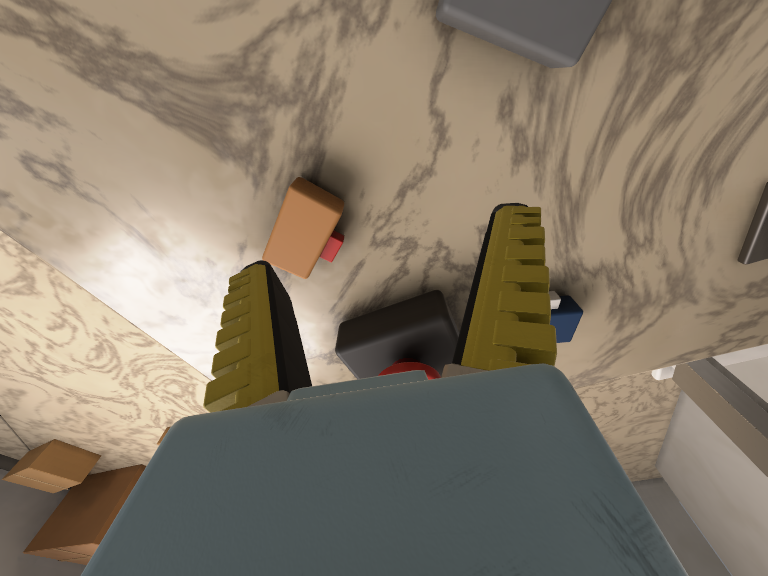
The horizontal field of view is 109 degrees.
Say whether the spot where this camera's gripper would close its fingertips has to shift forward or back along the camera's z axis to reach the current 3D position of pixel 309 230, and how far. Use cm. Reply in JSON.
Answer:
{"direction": "forward", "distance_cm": 9.3}

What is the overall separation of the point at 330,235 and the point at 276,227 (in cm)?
4.5

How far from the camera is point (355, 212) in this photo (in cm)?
25.3

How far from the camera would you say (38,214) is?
0.251 m

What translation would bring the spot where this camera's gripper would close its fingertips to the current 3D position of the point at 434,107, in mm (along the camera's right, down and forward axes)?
(39, -119, 65)

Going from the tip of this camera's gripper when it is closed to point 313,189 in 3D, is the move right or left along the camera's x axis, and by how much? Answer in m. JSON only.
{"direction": "left", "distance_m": 0.056}

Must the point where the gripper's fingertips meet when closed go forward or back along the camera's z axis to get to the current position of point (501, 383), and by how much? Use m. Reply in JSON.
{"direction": "back", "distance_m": 0.093}

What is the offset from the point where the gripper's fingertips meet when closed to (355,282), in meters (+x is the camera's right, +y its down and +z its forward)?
(-0.029, 0.009, 0.161)

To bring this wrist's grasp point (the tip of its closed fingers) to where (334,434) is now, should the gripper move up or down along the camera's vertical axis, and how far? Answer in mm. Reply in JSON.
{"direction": "down", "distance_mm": 40}

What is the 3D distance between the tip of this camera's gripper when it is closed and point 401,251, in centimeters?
14.1

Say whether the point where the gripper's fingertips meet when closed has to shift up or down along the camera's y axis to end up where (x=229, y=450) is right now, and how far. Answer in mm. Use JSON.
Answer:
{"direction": "down", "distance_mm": 44}

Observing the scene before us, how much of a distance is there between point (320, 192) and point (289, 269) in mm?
76

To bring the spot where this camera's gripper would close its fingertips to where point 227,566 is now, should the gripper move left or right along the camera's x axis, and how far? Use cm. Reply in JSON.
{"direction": "left", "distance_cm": 1.9}

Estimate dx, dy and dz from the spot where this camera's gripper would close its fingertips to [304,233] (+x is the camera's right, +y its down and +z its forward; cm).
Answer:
(-6.6, -3.1, 9.5)

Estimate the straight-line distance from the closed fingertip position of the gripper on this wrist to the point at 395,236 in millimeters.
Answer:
134

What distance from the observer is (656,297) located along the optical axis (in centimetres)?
31.8

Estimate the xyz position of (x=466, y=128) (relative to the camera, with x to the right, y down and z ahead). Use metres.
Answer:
(0.064, -0.123, 0.214)

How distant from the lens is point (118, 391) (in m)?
1.754

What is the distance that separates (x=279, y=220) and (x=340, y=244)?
0.054 meters

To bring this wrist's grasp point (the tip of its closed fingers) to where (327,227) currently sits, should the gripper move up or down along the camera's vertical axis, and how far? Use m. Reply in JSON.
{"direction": "up", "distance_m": 0.036}
